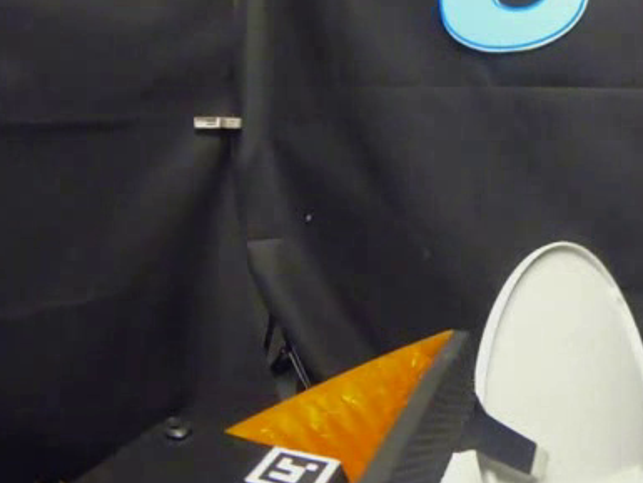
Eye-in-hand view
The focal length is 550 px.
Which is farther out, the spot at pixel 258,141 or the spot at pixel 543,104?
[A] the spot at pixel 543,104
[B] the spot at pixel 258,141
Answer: B
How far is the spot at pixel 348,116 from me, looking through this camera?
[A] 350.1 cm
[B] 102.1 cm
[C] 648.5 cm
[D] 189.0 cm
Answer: B
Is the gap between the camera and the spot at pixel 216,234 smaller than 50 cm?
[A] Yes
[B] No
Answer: B
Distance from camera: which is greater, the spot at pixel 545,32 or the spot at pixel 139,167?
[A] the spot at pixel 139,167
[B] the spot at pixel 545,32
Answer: A
